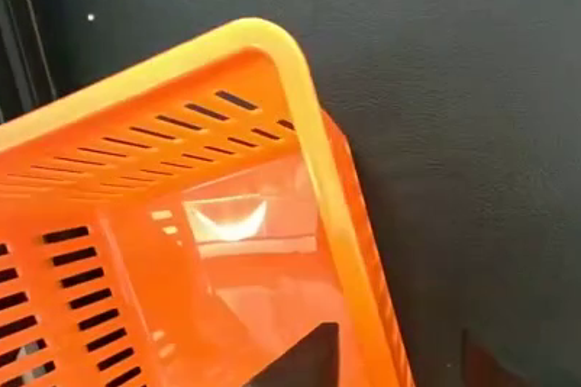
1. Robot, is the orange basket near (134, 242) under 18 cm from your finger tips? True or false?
true
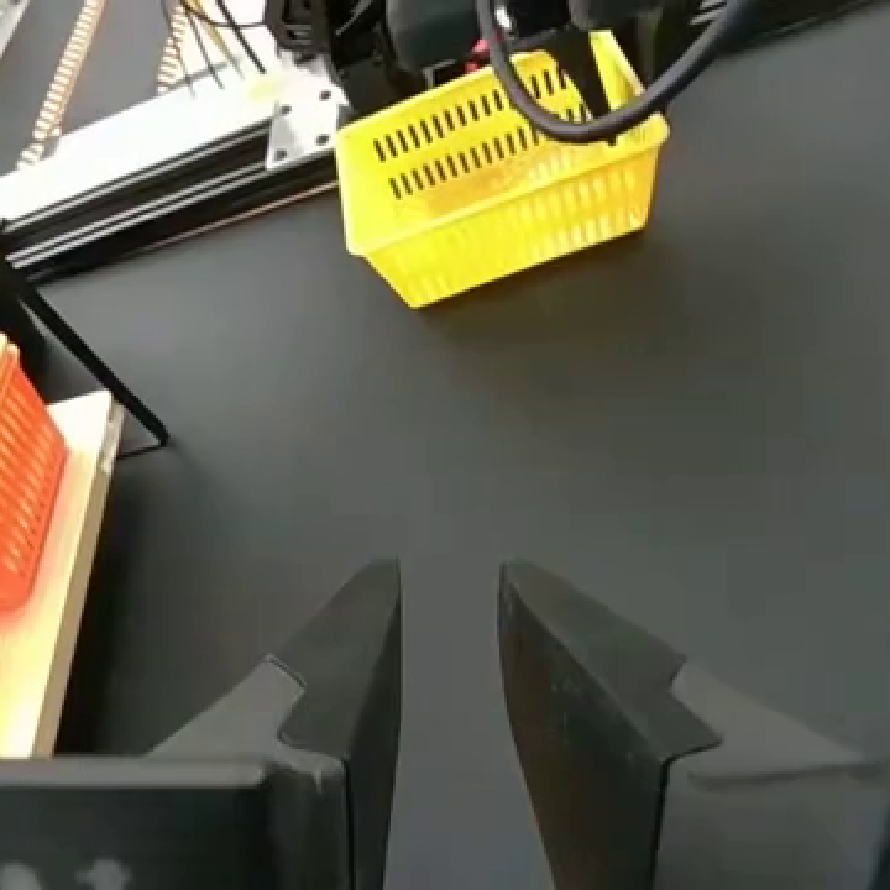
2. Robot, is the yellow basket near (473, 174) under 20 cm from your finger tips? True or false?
false
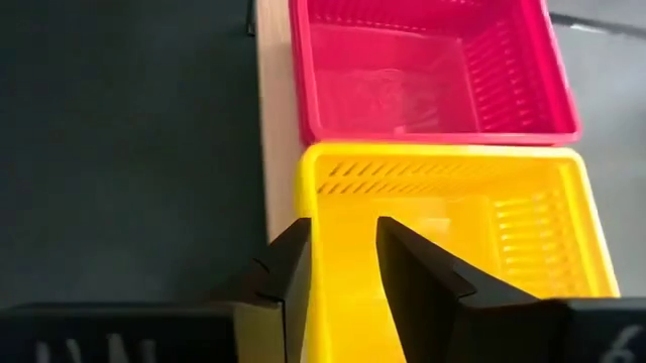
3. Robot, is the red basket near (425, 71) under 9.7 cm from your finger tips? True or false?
false
